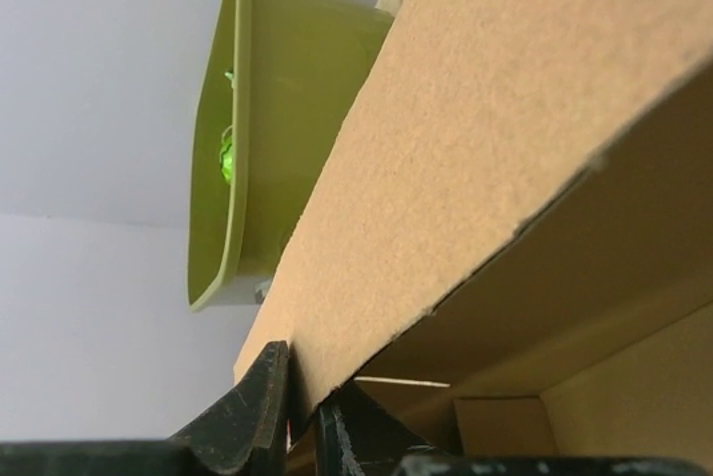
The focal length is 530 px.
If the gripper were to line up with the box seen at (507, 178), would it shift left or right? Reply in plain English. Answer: The answer is right.
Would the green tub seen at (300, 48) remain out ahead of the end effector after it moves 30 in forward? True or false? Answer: False.
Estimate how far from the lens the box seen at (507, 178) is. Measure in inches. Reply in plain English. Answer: The box seen at (507, 178) sits about 2.9 in away.
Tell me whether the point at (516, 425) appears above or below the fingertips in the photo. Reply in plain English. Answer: In the photo, the point at (516, 425) is below the fingertips.
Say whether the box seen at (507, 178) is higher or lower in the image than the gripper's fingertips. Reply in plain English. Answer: In the image, the box seen at (507, 178) appears higher than the gripper's fingertips.
